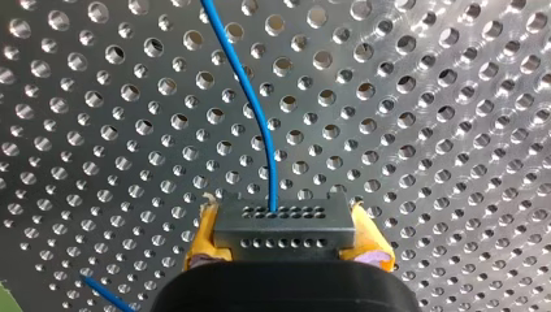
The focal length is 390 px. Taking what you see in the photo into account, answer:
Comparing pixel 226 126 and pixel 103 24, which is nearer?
pixel 103 24

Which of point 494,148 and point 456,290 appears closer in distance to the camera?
point 494,148

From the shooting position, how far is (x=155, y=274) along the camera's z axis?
27.7 centimetres

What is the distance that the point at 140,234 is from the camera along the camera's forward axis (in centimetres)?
25.7

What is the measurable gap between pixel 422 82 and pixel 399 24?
3.3 centimetres

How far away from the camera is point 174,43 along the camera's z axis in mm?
191

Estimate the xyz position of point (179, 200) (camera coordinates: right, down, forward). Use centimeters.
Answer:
(-6.0, 2.1, 24.1)

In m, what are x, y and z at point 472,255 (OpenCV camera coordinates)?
(0.131, 0.059, 0.264)

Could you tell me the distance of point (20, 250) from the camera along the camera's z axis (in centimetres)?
26.5

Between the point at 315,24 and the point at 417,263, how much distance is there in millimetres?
175

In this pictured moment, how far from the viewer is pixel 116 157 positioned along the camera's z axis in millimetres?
225

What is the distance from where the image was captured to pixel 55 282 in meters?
0.282

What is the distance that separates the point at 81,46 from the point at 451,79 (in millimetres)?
186

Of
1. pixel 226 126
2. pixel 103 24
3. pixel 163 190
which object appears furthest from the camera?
pixel 163 190

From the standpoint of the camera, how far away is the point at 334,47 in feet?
0.625

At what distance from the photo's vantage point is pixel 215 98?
20.6cm

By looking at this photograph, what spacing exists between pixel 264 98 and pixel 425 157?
0.322 ft

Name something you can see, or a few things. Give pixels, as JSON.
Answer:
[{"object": "blue cable", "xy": [251, 98]}, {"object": "grey connector block", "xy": [282, 225]}]
